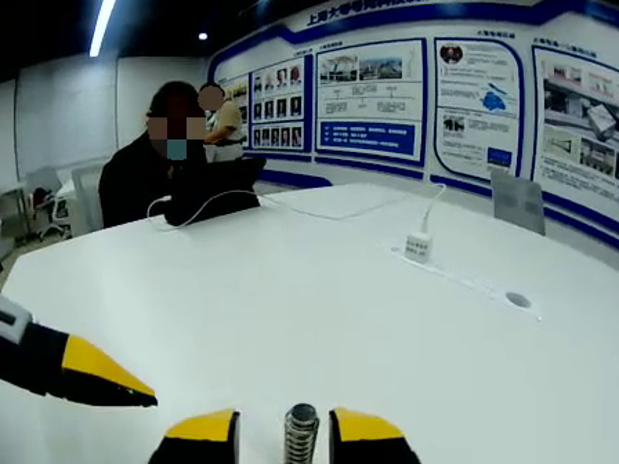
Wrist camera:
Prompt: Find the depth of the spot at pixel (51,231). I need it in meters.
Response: about 2.911 meters

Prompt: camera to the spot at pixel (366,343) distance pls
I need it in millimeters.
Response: about 237 millimeters

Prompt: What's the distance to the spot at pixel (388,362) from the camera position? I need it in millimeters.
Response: about 213 millimeters

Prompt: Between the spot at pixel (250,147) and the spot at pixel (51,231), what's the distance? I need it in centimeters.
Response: about 311.7 centimeters

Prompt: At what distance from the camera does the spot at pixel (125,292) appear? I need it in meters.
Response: about 0.292 meters

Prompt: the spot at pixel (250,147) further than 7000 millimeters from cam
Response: no

